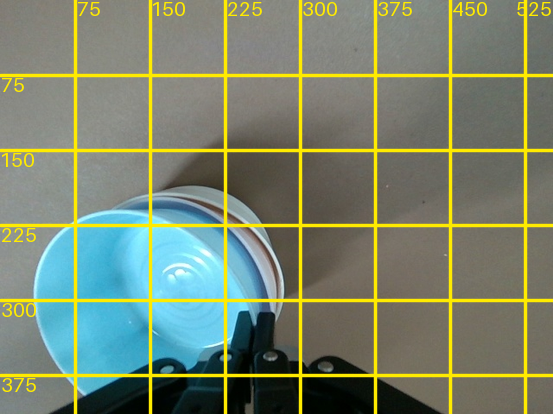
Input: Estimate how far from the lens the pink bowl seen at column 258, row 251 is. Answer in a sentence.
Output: It's roughly 19.7 centimetres from the lens.
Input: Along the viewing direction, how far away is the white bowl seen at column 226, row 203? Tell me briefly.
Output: 20.3 centimetres or so.
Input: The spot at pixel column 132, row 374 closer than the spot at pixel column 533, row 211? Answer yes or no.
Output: yes
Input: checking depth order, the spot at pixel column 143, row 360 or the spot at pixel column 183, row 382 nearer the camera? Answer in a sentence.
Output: The spot at pixel column 183, row 382 is nearer the lens.
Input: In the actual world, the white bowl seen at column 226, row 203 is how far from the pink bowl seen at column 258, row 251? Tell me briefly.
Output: Estimated: 3.5 centimetres.
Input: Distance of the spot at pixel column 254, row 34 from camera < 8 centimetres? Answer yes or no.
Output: no
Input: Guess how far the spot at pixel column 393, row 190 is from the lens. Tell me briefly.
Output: Approximately 21.2 centimetres.
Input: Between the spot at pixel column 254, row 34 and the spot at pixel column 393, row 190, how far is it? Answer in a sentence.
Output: It comes to 12.4 centimetres.
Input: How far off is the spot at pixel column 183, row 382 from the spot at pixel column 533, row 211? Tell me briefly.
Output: Just about 22.7 centimetres.
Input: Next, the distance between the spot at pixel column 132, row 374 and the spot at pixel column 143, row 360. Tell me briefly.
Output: Around 11.9 centimetres.
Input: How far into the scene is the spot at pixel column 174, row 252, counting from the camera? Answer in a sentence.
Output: The camera is 20.9 centimetres from the spot at pixel column 174, row 252.
